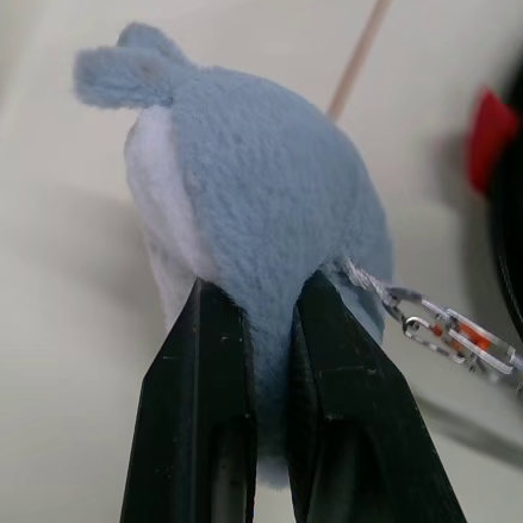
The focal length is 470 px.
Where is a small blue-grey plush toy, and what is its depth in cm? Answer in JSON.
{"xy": [254, 194], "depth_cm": 7.4}
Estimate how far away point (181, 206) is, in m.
0.08
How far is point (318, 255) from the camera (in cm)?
7.9
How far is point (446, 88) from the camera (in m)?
0.15
